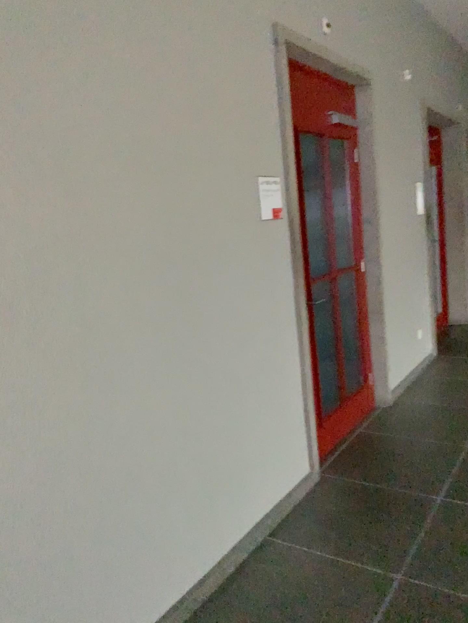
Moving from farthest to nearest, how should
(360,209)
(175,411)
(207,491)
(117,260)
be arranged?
1. (360,209)
2. (207,491)
3. (175,411)
4. (117,260)

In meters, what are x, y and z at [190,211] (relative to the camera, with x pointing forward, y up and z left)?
(2.09, 0.37, 0.17)

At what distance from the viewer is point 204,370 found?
217 centimetres

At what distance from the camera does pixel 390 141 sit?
4.14m

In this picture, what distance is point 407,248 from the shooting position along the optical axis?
4.48 meters

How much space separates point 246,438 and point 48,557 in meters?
1.08

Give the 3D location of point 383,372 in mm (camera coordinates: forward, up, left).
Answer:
(3953, -515, -1138)

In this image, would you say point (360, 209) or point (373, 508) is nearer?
point (373, 508)

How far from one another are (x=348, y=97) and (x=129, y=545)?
3084 millimetres

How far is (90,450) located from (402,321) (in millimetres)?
3298

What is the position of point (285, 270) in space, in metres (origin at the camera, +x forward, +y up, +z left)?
(2.73, 0.18, -0.27)

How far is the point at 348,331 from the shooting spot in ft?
12.6

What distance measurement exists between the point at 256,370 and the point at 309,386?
22.8 inches

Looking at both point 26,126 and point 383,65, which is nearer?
point 26,126

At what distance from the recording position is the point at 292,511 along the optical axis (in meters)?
2.66

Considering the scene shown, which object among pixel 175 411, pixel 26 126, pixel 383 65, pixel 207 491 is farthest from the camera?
pixel 383 65

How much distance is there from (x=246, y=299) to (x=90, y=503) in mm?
1138

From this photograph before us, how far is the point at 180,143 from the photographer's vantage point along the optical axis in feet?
6.70

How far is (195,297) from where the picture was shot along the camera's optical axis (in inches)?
83.3

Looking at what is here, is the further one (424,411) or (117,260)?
(424,411)

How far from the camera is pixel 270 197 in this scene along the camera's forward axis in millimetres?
2615

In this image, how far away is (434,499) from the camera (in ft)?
8.66

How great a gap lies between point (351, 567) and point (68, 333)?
1.56 meters
